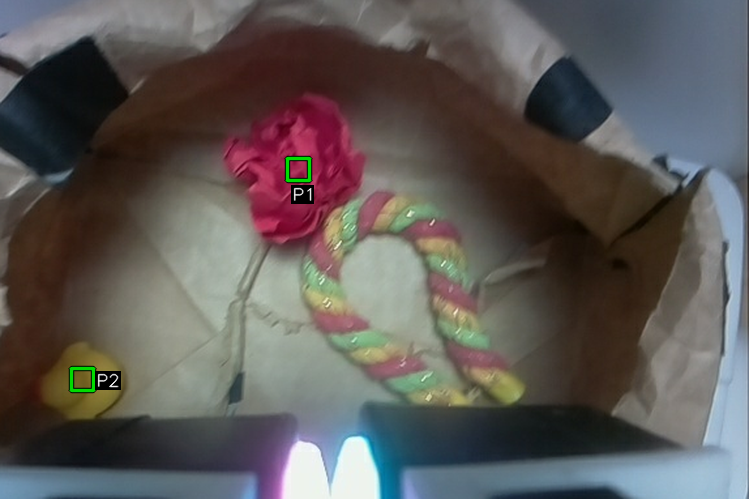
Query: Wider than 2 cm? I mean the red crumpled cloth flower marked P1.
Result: yes
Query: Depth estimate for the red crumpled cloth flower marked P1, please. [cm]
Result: 16.3 cm
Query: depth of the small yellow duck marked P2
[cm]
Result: 18.1 cm
